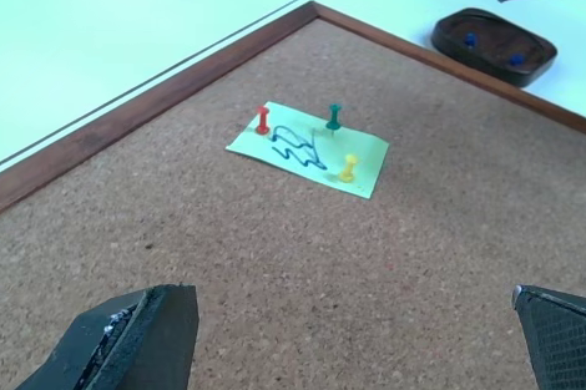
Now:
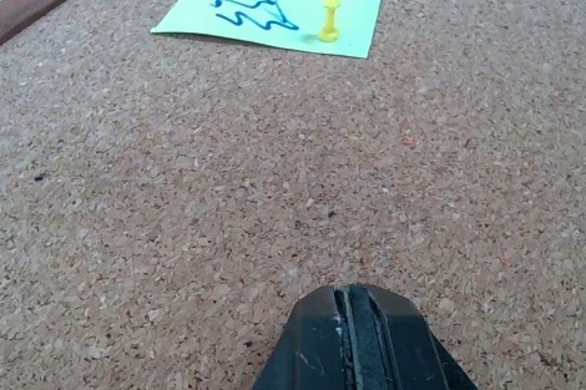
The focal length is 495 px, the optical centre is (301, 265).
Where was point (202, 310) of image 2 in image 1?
[251, 354]
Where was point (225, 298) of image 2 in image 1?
[265, 348]
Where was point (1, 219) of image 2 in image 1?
[124, 272]
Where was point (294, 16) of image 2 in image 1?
[325, 159]
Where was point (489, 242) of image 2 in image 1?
[428, 340]
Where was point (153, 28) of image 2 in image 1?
[227, 146]
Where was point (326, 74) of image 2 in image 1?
[341, 205]
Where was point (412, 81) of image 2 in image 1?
[396, 221]
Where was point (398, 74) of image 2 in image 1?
[388, 214]
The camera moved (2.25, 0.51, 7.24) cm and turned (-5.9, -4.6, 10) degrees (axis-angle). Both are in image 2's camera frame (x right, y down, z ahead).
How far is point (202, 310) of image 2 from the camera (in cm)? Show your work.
Same point in image 1: (251, 354)
Lens distortion: small
Without the rotation = (251, 354) rotated by (5.9, 4.6, -10) degrees = (303, 306)
Disparity in x = 303 − 202 = 101 px
Pixels from centre = 303 − 301 = 2 px
Depth = (focal length × move right − pixels from centre × move ahead) / disparity = (495 × 2.25 − 2 × 7.24) / 101 = (1113.75 − 14.48) / 101 = 1099.27 / 101 = 10.9 cm
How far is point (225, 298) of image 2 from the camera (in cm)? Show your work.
Same point in image 1: (265, 348)
Lens distortion: small
Without the rotation = (265, 348) rotated by (5.9, 4.6, -10) degrees = (315, 298)
Disparity in x = 315 − 225 = 90 px
Pixels from centre = 315 − 301 = 14 px
Depth = (focal length × move right − pixels from centre × move ahead) / disparity = (495 × 2.25 − 14 × 7.24) / 90 = (1113.75 − 101.36) / 90 = 1012.39 / 90 = 11.2 cm
